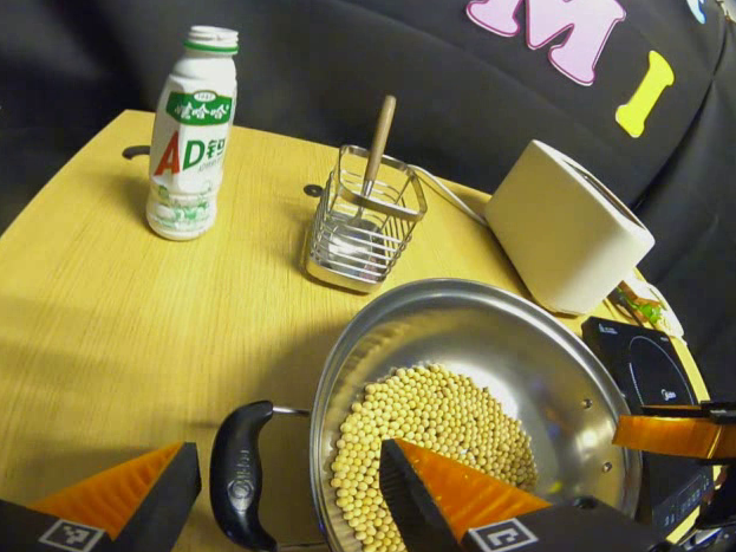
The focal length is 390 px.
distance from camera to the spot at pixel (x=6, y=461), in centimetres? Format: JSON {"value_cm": 10.4}
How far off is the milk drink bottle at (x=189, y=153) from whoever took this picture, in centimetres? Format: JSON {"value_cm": 24.2}
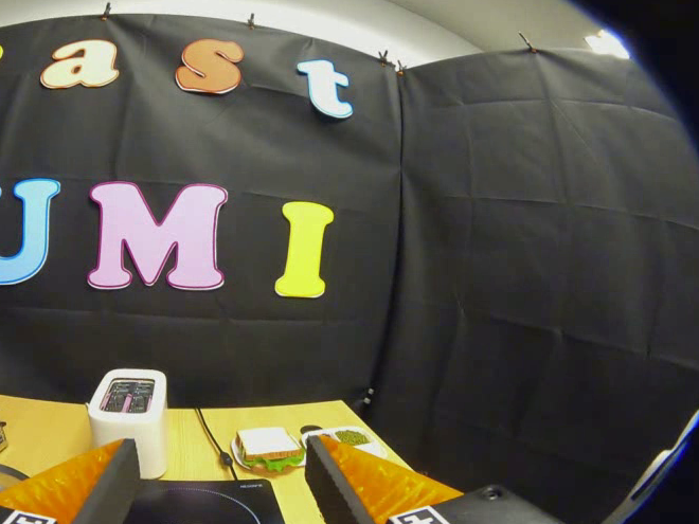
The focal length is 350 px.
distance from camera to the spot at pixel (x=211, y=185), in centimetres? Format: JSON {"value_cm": 83.1}
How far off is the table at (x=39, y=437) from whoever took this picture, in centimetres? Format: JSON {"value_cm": 37.3}
